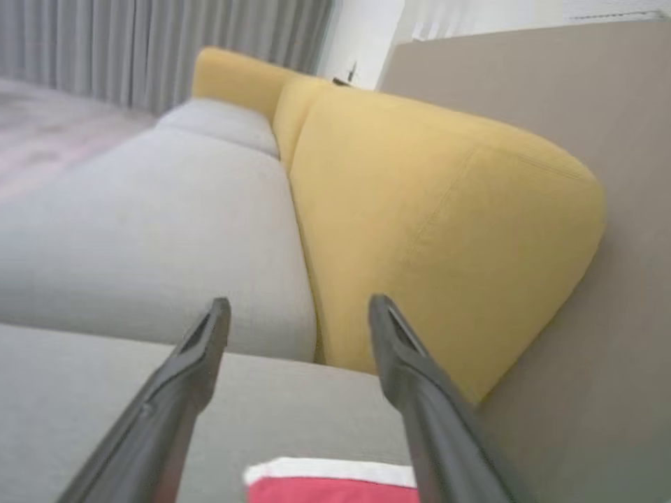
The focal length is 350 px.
I want to know how far the spot at pixel [433, 59] is from the camera.
(a) 121.5 centimetres (b) 58.5 centimetres
(a)

please estimate depth for the spot at pixel [12, 429]
(a) 21.1 centimetres (b) 9.6 centimetres
(a)

Which object lies further away from the lens, the spot at pixel [24, 156] or the spot at pixel [306, 189]?
(a) the spot at pixel [24, 156] (b) the spot at pixel [306, 189]
(a)

Given the spot at pixel [12, 124] and the spot at pixel [446, 105], return the one closer to the camera.
(a) the spot at pixel [12, 124] (b) the spot at pixel [446, 105]
(b)

Q: distance between the spot at pixel [279, 238] and the spot at pixel [24, 156]?
(a) 155.6 centimetres (b) 70.7 centimetres
(a)

How far off is the spot at pixel [279, 238] from whoever took this picture?
(a) 37.7 centimetres (b) 273.7 centimetres (c) 73.0 centimetres (d) 141.3 centimetres
(c)

